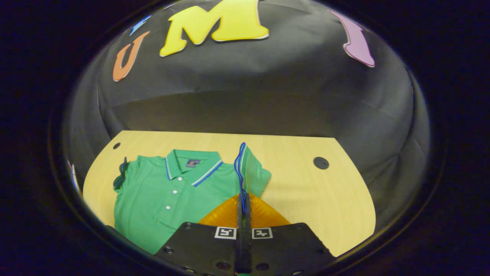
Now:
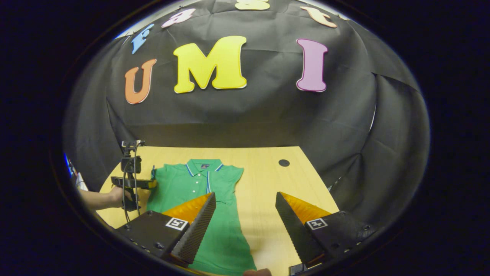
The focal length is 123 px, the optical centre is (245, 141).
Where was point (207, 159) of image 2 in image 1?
[198, 151]
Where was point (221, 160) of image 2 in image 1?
[220, 154]
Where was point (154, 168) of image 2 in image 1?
[125, 160]
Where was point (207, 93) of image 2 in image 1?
[204, 49]
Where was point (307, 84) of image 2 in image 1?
[356, 51]
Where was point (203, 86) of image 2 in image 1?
[198, 41]
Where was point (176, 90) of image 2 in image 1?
[162, 53]
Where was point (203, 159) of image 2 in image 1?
[191, 150]
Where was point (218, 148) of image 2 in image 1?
[219, 134]
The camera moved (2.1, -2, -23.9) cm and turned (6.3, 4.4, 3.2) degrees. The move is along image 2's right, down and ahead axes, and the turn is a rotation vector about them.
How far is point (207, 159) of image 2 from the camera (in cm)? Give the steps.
In image 1: (198, 151)
Lens distortion: small
Corrected for the turn = (198, 151) rotated by (-6.3, -4.4, -3.2) degrees = (187, 168)
Shift in x = 187 - 207 = -20 px
Pixels from centre = 187 - 245 = -58 px
Depth = (focal length * move right - pixels from centre * move ahead) / shift = (123 * 2.1 - (-58) * (-23.9)) / (-20) = (258.3 - 1386.2) / (-20) = -1127.9 / (-20) = 56.4 cm
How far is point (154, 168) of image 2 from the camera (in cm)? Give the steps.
In image 1: (125, 160)
Lens distortion: too large to triangulate
Depth: about 47.5 cm
